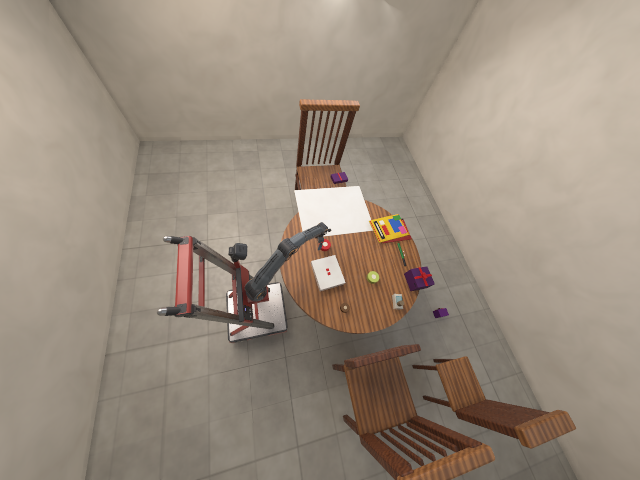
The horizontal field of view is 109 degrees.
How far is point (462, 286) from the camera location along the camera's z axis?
3.18 m

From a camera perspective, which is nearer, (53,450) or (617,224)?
(53,450)

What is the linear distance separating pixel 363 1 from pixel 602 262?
11.502 ft

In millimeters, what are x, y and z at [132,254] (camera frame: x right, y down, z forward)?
(-2190, 169, 2681)

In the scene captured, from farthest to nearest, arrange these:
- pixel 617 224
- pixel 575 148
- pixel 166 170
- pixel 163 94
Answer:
pixel 166 170 > pixel 163 94 > pixel 575 148 > pixel 617 224

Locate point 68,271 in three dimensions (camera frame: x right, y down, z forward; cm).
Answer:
(-211.3, 26.5, 192.8)

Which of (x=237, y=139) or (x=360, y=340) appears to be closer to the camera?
(x=360, y=340)

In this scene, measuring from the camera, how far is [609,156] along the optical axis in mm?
1894

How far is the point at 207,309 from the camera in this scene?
1.25m

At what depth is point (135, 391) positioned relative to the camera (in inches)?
84.05

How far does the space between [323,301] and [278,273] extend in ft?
3.29

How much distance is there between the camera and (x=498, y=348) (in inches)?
112.89

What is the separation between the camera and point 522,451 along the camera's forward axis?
240.9cm

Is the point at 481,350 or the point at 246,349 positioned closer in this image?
the point at 246,349

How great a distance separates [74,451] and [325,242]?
2582 mm

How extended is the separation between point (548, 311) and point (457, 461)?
2.11m

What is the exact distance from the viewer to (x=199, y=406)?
2.16 metres

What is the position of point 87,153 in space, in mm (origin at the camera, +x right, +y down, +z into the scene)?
(-2348, -874, 2318)

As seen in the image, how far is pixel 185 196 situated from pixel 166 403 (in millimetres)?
2373

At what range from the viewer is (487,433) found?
2.43m

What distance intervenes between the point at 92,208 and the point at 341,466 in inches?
136.16

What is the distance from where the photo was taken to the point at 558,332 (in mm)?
2382

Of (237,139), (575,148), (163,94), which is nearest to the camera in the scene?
(575,148)
